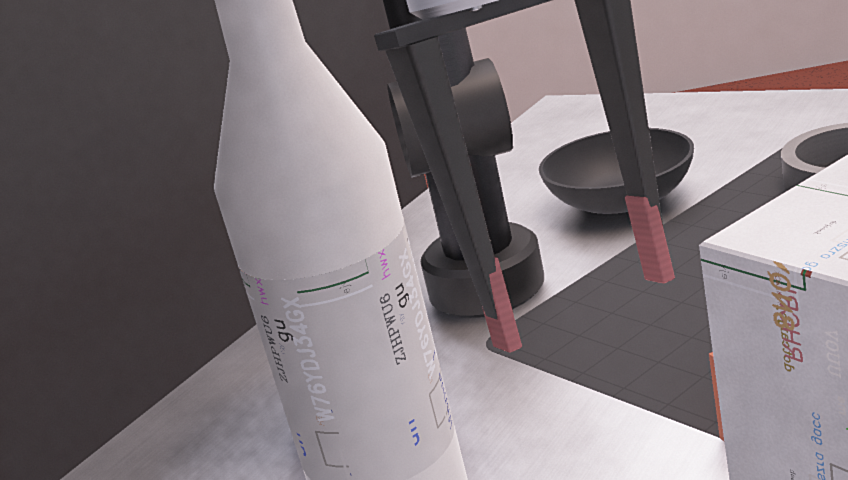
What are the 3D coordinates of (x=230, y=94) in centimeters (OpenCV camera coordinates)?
(-7.9, -6.0, 45.1)

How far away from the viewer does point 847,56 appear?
10.703 ft

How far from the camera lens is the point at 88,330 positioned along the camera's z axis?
874 millimetres

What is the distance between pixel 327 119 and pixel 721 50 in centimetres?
302.8

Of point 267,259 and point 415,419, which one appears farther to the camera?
point 415,419

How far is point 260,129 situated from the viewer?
44.2cm

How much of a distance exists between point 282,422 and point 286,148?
0.827 feet

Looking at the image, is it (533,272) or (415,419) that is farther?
(533,272)

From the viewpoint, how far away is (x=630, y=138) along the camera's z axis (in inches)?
15.68

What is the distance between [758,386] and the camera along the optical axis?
0.860 ft

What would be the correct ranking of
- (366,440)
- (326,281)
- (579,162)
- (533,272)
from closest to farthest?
(326,281) → (366,440) → (533,272) → (579,162)

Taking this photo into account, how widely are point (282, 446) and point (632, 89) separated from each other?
0.33 m

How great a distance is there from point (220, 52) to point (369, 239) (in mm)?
566

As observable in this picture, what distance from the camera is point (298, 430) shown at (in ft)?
1.65

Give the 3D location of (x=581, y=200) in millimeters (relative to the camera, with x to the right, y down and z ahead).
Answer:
(112, -28, 784)

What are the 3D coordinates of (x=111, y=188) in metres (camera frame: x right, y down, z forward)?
(-0.252, -0.041, 0.885)

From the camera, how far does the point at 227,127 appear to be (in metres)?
0.45

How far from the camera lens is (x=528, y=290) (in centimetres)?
70.9

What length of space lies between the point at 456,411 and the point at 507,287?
0.367 ft

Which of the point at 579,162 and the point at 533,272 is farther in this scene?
the point at 579,162

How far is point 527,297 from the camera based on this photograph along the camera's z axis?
70.9 centimetres

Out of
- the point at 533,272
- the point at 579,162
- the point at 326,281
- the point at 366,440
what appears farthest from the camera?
the point at 579,162

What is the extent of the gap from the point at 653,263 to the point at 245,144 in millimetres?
169
